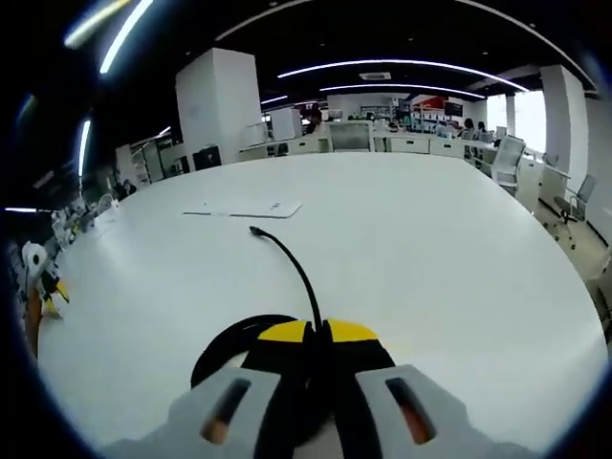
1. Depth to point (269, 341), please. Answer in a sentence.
From the viewpoint of this photo, point (269, 341) is 0.079 m away.
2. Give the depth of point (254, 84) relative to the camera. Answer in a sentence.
From the lens, point (254, 84) is about 2.649 m away.
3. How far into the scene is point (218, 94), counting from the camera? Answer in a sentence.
The estimated depth of point (218, 94) from the camera is 2.059 m.
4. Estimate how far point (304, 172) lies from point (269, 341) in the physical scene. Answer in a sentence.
A straight line from point (269, 341) to point (304, 172) would be 0.502 m long.
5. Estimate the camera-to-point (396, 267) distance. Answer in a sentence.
Point (396, 267) sits 0.172 m from the camera.
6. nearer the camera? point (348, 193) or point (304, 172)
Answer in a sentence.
Of point (348, 193) and point (304, 172), the one in front from the camera's view is point (348, 193).
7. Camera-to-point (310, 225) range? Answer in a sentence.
The z-distance from the camera to point (310, 225) is 0.260 m.
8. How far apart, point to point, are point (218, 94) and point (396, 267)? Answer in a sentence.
Measured in 3D, the distance from point (218, 94) to point (396, 267) is 3.097 m.
